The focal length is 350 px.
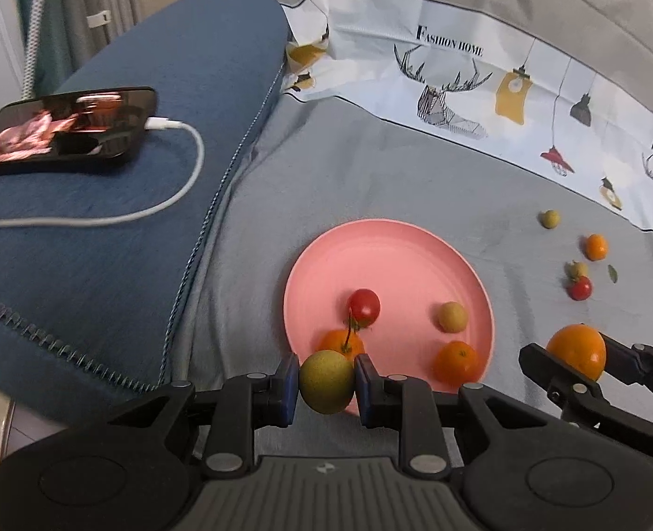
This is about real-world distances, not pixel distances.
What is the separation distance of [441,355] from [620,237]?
17.92 inches

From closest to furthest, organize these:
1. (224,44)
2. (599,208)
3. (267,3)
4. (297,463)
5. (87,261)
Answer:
(297,463), (87,261), (224,44), (267,3), (599,208)

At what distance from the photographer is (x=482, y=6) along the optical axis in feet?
1.408

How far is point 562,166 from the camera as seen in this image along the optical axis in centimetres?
50.7

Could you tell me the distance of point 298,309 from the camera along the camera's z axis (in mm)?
301

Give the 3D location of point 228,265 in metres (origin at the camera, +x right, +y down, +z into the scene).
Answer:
(-0.088, -0.001, 0.304)

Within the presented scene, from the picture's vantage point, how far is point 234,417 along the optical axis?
77 millimetres

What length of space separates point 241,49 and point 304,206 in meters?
0.202

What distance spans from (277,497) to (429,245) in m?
0.328

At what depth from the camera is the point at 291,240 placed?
1.120 feet

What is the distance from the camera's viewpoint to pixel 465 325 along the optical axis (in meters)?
0.314

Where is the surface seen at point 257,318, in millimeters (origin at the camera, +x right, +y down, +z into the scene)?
(-60, 46, 294)

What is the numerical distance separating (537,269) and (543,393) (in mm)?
162

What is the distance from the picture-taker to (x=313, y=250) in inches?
12.76

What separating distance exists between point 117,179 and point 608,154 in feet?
2.711

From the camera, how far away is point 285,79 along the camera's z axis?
50.3cm

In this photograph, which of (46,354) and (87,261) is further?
(87,261)

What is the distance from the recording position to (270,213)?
349 millimetres

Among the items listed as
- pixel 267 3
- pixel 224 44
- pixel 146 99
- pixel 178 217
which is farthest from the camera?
pixel 267 3

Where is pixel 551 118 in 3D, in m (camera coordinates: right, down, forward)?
(0.439, -0.293, 0.534)

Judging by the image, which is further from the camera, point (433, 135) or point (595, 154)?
point (595, 154)

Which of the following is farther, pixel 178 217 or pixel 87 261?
pixel 178 217

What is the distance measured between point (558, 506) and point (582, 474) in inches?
0.46
